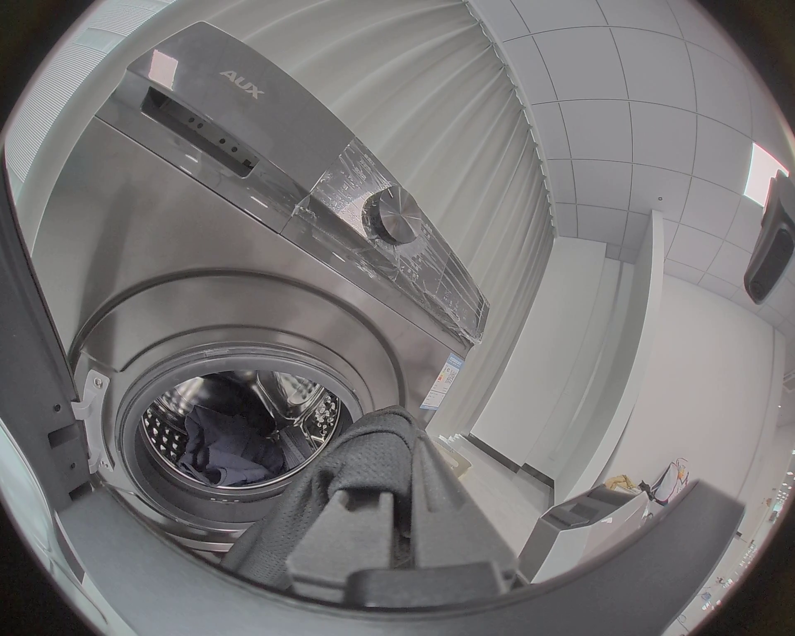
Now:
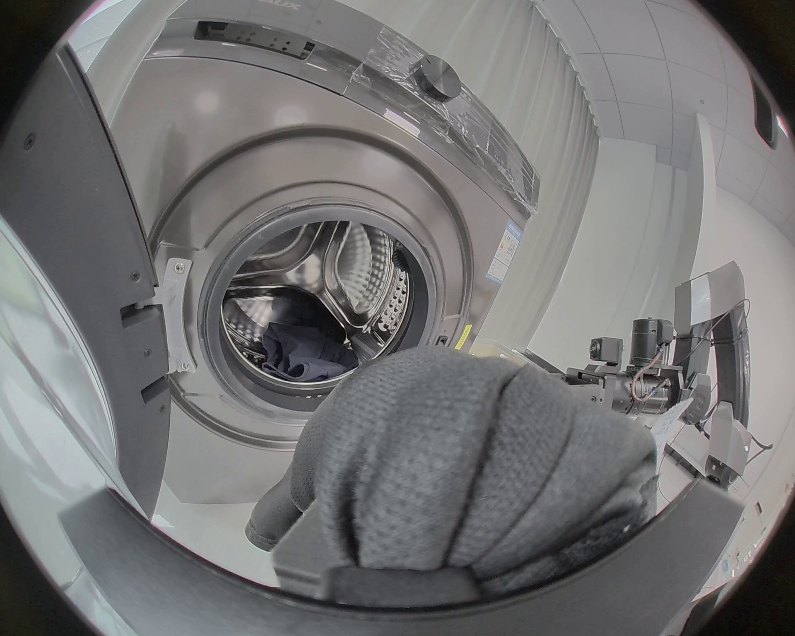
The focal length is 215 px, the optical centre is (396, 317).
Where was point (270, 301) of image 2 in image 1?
[199, 381]
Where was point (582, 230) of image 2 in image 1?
[528, 322]
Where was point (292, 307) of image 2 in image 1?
[220, 391]
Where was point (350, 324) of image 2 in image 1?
[281, 415]
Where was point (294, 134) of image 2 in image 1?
[222, 273]
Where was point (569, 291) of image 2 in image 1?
[513, 380]
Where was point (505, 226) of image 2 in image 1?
[446, 359]
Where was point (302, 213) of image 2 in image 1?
[221, 360]
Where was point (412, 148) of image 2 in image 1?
[352, 297]
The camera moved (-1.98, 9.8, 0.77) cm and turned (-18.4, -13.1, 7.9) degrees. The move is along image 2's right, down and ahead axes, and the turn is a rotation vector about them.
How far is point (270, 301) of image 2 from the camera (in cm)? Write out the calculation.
Match in image 1: (199, 381)
Lens distortion: too large to triangulate
Estimated depth ≈ 47.5 cm
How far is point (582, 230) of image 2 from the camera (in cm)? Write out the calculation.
Match in image 1: (528, 322)
Lens distortion: too large to triangulate
Estimated depth ≈ 177.9 cm
